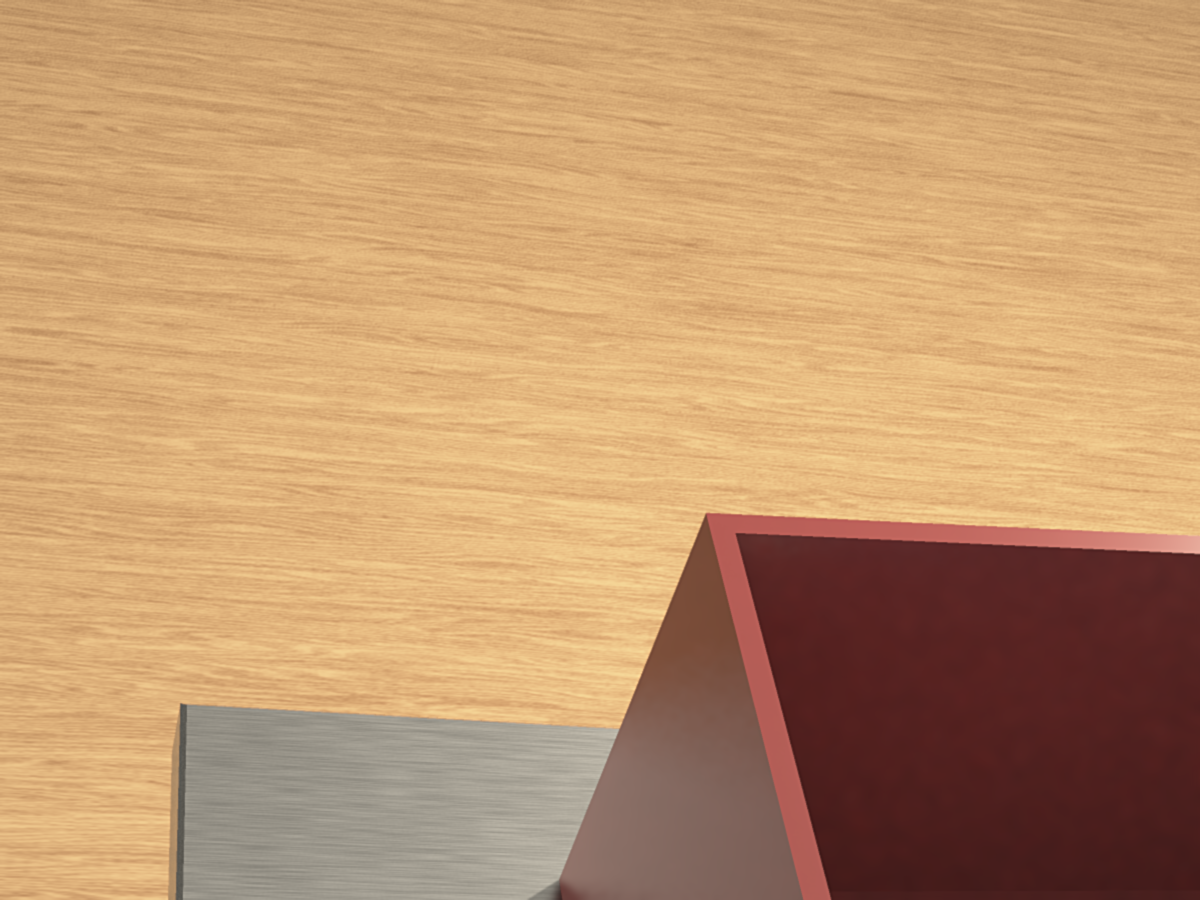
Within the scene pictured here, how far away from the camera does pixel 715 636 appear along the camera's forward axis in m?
0.56

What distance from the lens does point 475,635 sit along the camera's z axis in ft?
6.48

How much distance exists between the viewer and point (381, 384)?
7.117ft

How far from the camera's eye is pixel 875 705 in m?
0.64

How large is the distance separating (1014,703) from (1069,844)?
0.09m

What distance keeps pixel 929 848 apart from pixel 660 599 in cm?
136.3

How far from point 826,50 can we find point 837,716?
87.68 inches

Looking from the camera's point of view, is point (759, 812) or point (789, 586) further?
point (789, 586)

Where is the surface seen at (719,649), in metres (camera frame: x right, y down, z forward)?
(0.030, 0.050, 0.556)

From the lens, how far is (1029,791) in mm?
681

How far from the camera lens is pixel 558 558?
6.771 feet

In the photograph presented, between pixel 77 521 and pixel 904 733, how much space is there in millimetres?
1420

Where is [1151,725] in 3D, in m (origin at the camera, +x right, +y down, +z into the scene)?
(0.165, 0.083, 0.665)

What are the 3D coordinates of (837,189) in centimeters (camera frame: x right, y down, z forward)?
(27.6, -30.2, 257.6)

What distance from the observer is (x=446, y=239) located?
2346 mm

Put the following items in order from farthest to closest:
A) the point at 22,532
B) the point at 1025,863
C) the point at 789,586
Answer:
1. the point at 22,532
2. the point at 1025,863
3. the point at 789,586

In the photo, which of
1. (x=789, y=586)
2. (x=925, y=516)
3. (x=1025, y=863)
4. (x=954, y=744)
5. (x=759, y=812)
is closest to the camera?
(x=759, y=812)

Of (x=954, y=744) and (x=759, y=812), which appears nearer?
(x=759, y=812)

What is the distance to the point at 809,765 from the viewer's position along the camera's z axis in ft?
2.14

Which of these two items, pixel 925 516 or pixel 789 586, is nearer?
pixel 789 586

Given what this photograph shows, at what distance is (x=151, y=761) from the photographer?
1.80 m

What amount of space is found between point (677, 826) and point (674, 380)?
5.592ft

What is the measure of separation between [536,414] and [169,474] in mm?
375
